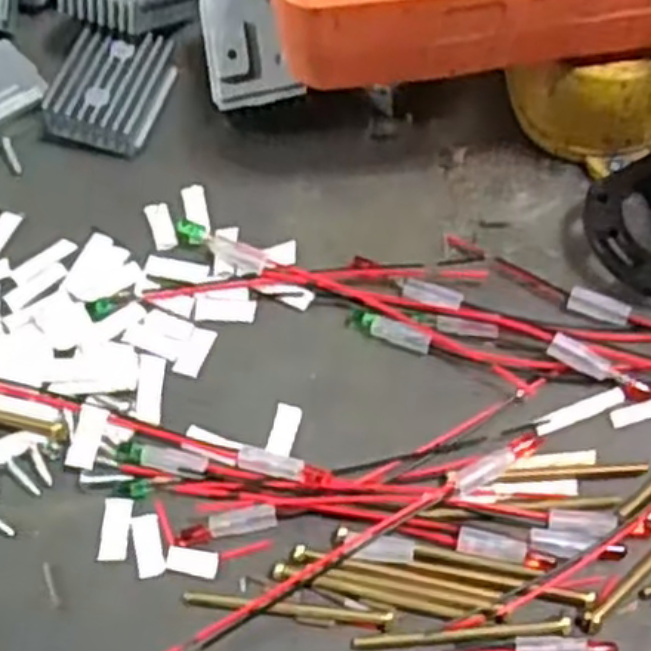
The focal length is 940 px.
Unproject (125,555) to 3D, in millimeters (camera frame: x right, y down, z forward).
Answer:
(-55, 64, 256)

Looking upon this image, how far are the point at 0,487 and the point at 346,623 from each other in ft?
0.353

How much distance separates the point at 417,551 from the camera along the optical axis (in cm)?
24.4

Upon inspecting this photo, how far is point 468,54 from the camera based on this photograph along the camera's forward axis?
285mm

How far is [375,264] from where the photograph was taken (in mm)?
302

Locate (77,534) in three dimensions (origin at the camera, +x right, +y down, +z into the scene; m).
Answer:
(-0.069, 0.059, 0.261)

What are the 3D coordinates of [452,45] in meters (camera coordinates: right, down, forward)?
(0.036, -0.077, 0.281)

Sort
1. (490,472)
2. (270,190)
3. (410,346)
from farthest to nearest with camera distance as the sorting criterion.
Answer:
(270,190), (410,346), (490,472)

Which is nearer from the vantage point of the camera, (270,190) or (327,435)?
(327,435)

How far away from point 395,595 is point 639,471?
0.079 metres

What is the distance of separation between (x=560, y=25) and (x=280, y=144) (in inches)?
4.18

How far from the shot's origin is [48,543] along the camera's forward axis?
26.0cm

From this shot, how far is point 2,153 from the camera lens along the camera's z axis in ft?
1.135

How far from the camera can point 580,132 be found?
0.310 meters

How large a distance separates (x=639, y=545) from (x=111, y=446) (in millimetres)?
152

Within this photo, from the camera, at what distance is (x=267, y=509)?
0.846 feet

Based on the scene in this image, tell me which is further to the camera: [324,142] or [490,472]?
[324,142]

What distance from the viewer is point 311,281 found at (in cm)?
30.1

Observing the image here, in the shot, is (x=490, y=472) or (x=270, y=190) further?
(x=270, y=190)

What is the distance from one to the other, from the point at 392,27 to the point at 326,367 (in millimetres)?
96

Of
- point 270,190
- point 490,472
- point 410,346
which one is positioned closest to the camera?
point 490,472

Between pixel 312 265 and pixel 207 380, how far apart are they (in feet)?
0.171

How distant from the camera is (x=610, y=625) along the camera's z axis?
23.3 centimetres
